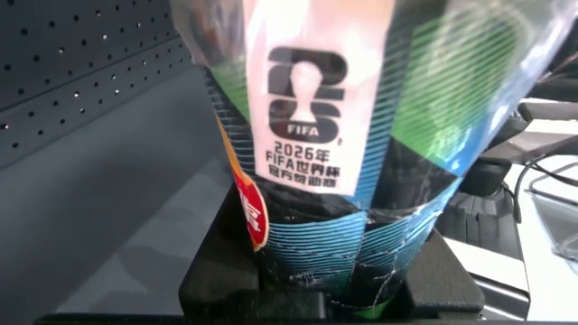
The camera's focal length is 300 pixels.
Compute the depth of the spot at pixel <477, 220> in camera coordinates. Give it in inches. 18
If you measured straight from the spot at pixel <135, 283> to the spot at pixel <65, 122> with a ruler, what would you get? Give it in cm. 22
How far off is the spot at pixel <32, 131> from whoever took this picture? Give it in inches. 12
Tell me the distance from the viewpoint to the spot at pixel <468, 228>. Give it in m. 0.44
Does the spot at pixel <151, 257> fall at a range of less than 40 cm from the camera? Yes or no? yes
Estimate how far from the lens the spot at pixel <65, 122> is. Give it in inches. 13
